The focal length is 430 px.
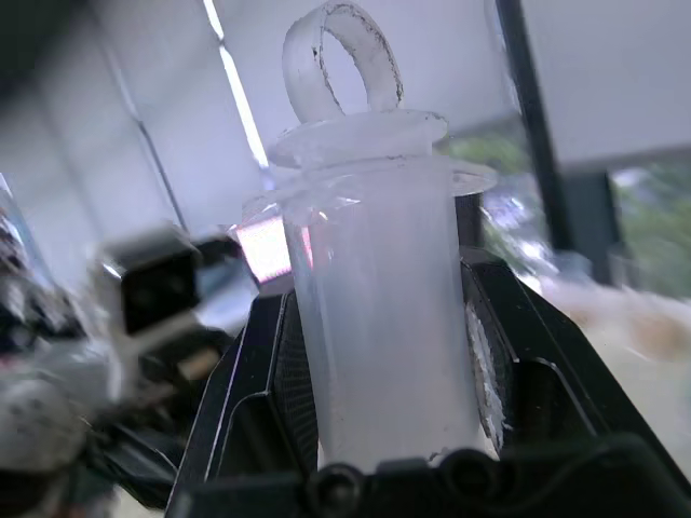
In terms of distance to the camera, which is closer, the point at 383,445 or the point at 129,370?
the point at 383,445

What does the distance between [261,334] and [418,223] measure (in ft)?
0.113

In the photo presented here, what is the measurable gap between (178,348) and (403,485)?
0.543ft

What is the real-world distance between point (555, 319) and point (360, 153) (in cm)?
4.3

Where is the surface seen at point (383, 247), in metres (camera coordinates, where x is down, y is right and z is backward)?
(-0.002, 0.008, -0.077)

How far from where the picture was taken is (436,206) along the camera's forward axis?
78mm

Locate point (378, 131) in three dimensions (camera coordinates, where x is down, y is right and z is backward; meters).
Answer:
(-0.023, 0.007, -0.076)

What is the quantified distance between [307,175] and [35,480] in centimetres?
29.3

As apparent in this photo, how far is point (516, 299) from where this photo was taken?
0.072m

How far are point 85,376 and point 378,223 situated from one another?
0.743 ft

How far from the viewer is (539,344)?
0.207ft

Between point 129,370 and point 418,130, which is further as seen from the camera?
point 129,370

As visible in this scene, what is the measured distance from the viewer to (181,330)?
0.666ft

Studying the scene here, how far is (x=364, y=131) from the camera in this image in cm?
7.6

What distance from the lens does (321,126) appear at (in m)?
0.075

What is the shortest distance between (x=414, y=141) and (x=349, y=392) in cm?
4.9

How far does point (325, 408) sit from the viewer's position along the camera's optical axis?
0.275ft

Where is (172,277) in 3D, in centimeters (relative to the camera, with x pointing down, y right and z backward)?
(0.8, -7.5, -18.6)

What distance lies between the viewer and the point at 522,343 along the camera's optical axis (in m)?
0.064

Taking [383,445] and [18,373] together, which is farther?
[18,373]

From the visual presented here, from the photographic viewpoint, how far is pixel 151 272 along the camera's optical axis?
17.8cm
